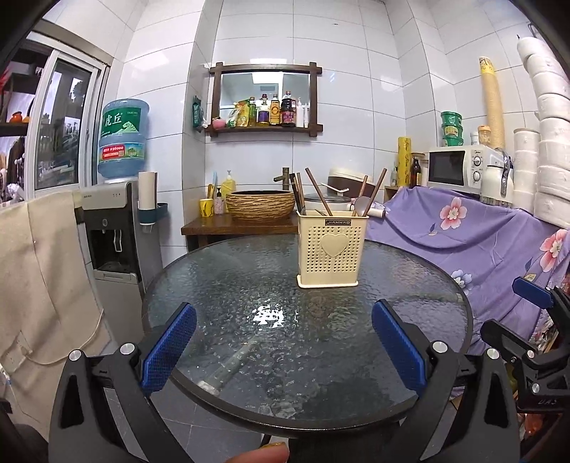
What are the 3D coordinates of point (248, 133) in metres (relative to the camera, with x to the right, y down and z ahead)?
(-0.240, -0.707, 1.333)

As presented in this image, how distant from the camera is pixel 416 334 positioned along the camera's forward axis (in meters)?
0.075

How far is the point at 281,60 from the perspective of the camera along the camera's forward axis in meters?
1.182

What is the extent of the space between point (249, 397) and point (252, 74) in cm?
168.5

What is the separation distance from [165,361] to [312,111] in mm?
1537

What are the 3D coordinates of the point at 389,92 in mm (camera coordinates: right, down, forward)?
(819, -1150, 1277)

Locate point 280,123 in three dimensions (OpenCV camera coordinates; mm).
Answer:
(-24, -727, 1243)

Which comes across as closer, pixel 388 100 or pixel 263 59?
pixel 263 59

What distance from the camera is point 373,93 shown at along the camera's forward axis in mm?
1283

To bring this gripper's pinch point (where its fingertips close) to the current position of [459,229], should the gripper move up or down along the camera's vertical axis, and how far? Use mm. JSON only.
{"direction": "up", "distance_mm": 77}

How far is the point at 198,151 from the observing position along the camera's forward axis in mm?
1216

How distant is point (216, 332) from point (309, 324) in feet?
0.500

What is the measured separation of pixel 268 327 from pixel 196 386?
0.518 feet

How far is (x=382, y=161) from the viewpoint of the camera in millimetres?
1439

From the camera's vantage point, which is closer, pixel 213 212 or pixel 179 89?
pixel 179 89

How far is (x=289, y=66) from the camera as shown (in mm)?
1162

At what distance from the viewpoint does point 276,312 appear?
0.375m

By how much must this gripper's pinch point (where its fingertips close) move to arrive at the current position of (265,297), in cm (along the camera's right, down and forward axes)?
(-3.8, 8.2, 29.7)

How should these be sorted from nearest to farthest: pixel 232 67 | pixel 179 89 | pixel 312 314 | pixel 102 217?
pixel 312 314
pixel 102 217
pixel 179 89
pixel 232 67

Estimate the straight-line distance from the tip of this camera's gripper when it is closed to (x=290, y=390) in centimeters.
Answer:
16.6

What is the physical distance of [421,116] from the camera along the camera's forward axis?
1138mm

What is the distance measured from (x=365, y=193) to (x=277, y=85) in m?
0.957

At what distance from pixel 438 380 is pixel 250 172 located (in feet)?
4.834

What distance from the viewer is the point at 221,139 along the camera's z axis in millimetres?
1328

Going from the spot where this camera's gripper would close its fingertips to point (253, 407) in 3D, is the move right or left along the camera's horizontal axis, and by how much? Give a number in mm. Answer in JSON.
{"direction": "left", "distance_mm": 34}

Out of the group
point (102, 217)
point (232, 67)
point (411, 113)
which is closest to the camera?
point (102, 217)
